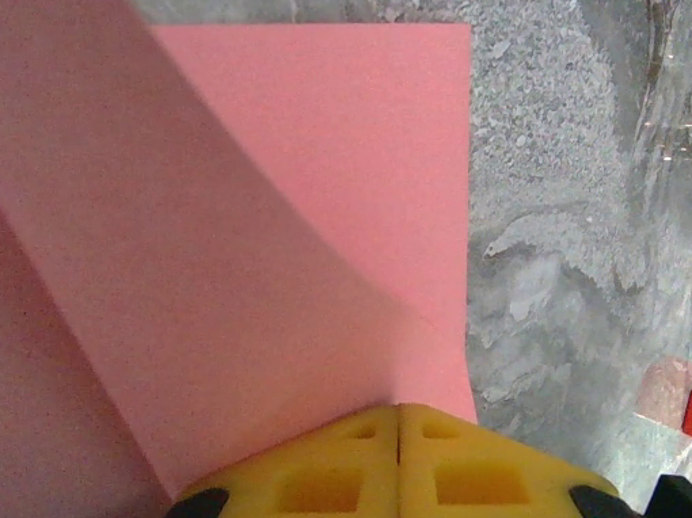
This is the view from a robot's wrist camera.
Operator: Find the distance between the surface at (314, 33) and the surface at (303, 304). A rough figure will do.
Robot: Around 35 mm, point to point.
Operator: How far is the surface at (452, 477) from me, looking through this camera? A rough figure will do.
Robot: I'd estimate 71 mm.
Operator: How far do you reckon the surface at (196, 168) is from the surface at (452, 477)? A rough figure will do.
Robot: Straight line: 51 mm.
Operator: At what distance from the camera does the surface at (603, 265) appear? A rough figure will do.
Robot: 157 mm.
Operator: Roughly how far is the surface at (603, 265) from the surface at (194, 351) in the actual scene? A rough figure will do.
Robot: Best guess: 135 mm.
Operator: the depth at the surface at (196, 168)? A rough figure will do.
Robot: 58 mm, roughly.
